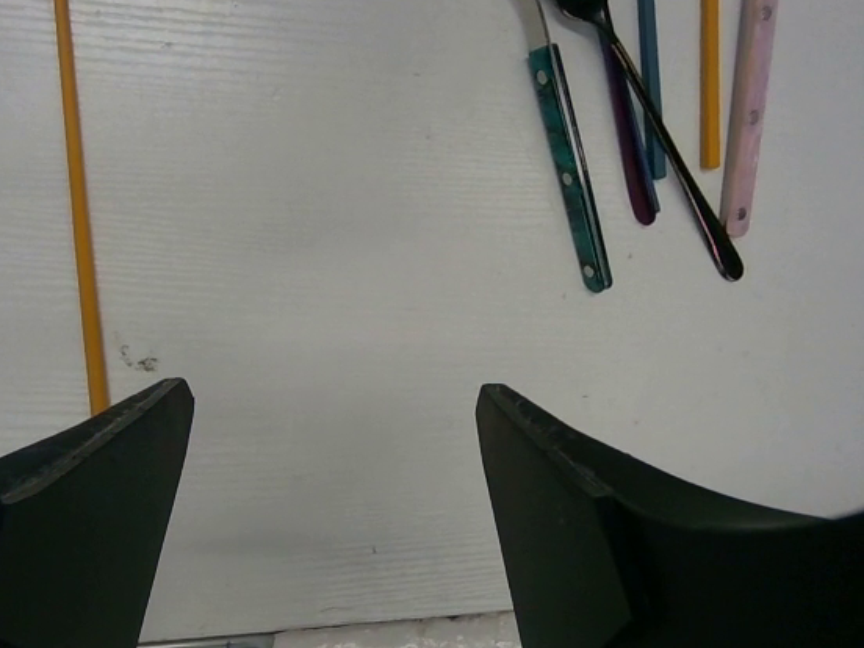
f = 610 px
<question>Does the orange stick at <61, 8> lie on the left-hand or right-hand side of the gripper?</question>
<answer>It's left for the orange stick at <61, 8>.</answer>
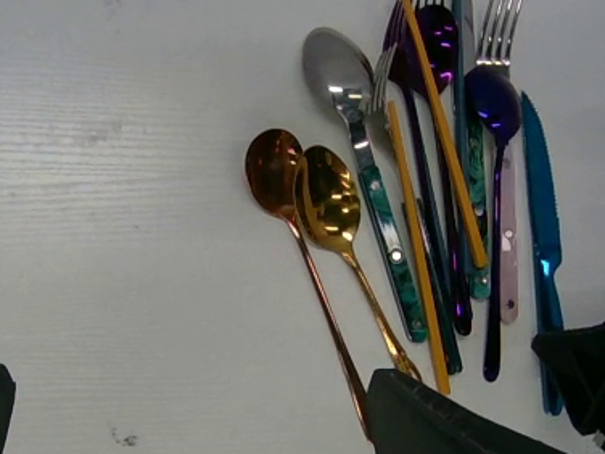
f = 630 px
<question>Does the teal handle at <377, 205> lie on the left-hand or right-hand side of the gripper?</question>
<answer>It's right for the teal handle at <377, 205>.</answer>
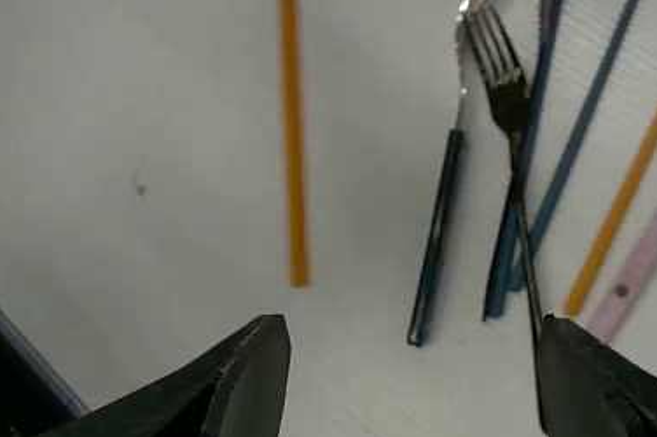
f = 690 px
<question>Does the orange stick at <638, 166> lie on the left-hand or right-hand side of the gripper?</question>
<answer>It's right for the orange stick at <638, 166>.</answer>
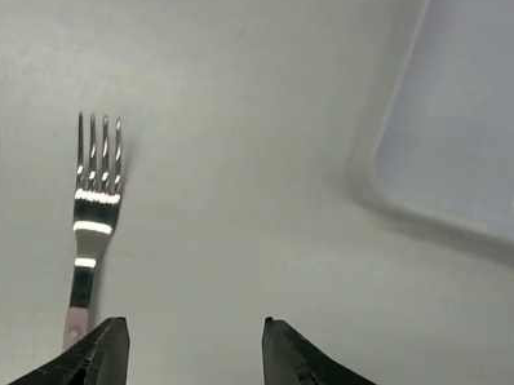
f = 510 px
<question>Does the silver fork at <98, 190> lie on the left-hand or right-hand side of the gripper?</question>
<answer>It's left for the silver fork at <98, 190>.</answer>
